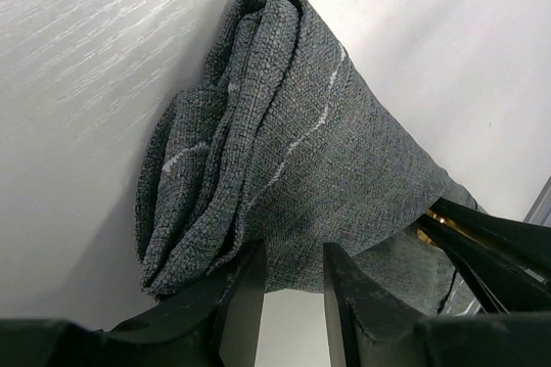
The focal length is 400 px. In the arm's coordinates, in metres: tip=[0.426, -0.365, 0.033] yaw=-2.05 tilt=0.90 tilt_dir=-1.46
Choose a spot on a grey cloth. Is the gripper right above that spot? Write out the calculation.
Grey cloth: pixel (280, 151)
Going straight down, the gripper lands at: (291, 246)
Offset right in the image ≈ -0.008 m
Offset up in the image ≈ 0.040 m
Image right, in the arm's axes = (cos(yaw), sin(yaw)) = (cos(-2.05), sin(-2.05)) = (-0.461, -0.887)
Image up, in the arm's axes = (-sin(yaw), cos(yaw)) = (0.887, -0.461)
Move = offset right · image right + offset up · image up = -0.008 · (-0.461, -0.887) + 0.040 · (0.887, -0.461) = (0.039, -0.011) m
New position = tip + move = (0.426, -0.365) + (0.039, -0.011) = (0.465, -0.376) m
Distance to move = √(0.039² + (-0.011)²) = 0.041 m
Lined up (within 0.02 m)? 0.041 ≥ 0.02, so no
